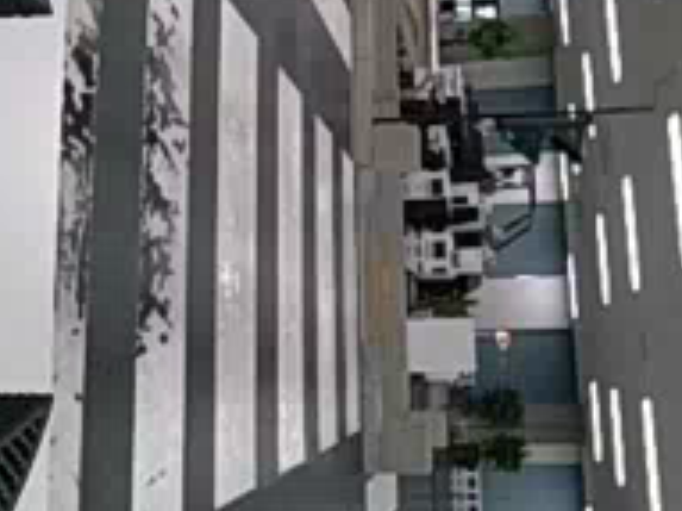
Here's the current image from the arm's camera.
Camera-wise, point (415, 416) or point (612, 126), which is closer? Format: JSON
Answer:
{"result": "point (415, 416)"}
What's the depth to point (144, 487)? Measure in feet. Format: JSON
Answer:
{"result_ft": 8.5}
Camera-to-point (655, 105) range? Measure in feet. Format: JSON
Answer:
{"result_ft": 22.6}
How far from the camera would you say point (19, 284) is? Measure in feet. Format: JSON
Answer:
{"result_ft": 2.2}
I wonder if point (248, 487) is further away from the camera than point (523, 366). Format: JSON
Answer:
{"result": false}
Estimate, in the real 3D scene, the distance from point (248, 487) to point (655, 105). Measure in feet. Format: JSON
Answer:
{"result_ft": 17.1}
